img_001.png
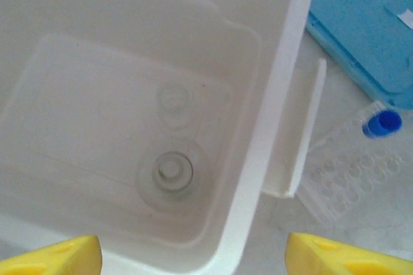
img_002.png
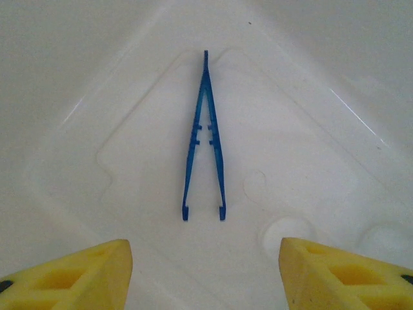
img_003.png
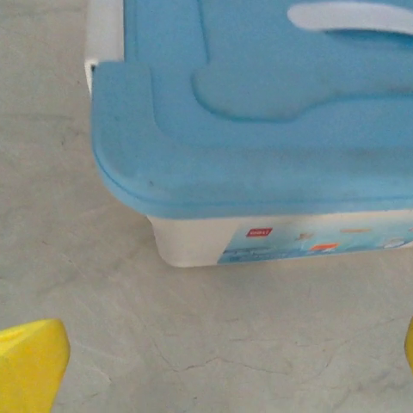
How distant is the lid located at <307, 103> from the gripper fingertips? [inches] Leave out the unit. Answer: 4.6
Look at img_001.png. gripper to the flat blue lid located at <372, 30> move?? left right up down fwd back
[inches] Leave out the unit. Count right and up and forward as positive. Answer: [9.6, 2.2, 12.6]
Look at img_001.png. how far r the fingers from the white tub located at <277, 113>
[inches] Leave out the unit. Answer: 3.8
